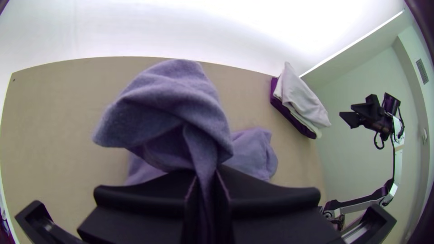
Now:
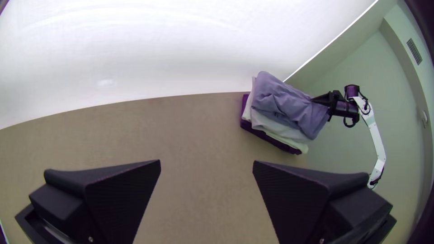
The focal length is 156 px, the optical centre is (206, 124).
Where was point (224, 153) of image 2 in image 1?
[259, 121]
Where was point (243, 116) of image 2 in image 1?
[275, 93]
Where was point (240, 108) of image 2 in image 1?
[270, 88]
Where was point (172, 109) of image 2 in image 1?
[219, 75]
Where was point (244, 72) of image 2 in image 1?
[273, 59]
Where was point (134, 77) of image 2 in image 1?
[190, 41]
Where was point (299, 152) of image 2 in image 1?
[314, 136]
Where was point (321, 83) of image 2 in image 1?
[332, 86]
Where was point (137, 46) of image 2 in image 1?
[204, 12]
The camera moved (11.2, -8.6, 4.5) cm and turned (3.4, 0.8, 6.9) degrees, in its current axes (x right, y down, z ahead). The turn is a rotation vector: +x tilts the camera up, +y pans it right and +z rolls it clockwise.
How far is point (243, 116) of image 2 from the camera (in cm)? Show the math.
Match in image 1: (275, 93)
Lens distortion: too large to triangulate
Depth by eye: about 49.7 cm
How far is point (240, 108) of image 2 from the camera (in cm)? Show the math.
Match in image 1: (270, 88)
Lens distortion: too large to triangulate
Depth by eye: about 57.4 cm
